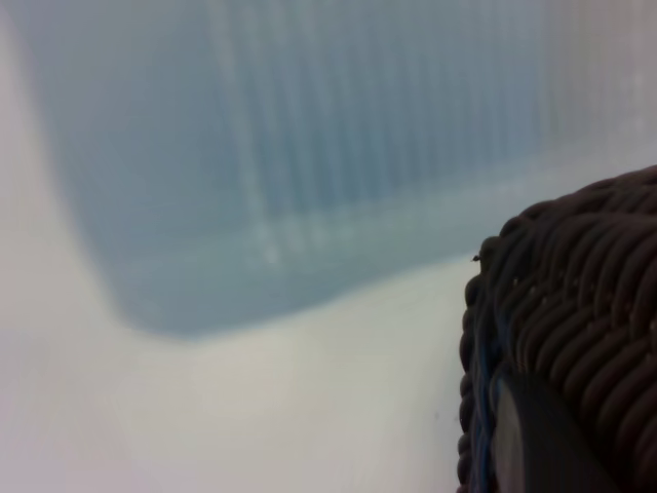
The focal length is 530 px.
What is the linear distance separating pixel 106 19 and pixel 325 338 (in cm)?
16.1

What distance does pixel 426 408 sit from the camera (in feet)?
0.981

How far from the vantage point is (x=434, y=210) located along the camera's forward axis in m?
0.262

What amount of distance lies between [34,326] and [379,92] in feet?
0.543

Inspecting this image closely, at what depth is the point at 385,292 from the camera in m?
0.263

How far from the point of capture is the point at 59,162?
0.187 m

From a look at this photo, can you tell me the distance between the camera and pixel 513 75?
0.258m

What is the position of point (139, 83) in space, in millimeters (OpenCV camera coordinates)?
(-69, -53, 189)

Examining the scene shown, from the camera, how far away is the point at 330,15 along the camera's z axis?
0.211 meters

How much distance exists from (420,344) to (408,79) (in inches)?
5.38

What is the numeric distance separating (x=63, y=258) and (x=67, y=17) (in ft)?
0.274

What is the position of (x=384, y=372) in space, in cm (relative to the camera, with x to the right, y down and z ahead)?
(2.6, 7.2, 27.7)

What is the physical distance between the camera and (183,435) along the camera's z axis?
0.778ft

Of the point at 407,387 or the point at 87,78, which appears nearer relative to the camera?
the point at 87,78

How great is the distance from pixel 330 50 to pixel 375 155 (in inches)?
1.96

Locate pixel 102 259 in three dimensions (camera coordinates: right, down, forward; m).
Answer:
(-0.088, 0.010, 0.202)

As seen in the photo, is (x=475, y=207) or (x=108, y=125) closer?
(x=108, y=125)

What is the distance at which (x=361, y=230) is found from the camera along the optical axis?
9.73 inches

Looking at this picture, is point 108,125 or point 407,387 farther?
point 407,387

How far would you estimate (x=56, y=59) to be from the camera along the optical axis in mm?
177
